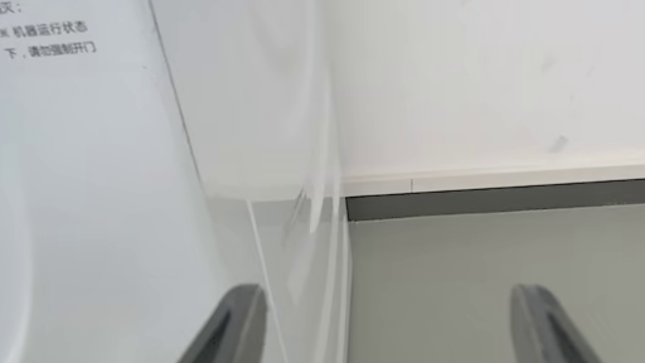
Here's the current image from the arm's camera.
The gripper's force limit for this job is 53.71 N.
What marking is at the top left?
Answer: Text
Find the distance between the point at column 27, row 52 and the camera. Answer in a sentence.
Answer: I'd say 22.1 centimetres.
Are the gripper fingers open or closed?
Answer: The gripper fingers are open, with a gap between them.
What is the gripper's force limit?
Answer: The gripper's force limit is 53.71 N.
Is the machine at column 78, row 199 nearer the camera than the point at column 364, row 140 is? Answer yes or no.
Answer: yes
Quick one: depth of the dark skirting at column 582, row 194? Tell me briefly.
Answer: About 90.4 centimetres.
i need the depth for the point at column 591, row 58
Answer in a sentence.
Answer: Its depth is about 81.6 centimetres.
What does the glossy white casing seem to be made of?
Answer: Smooth plastic
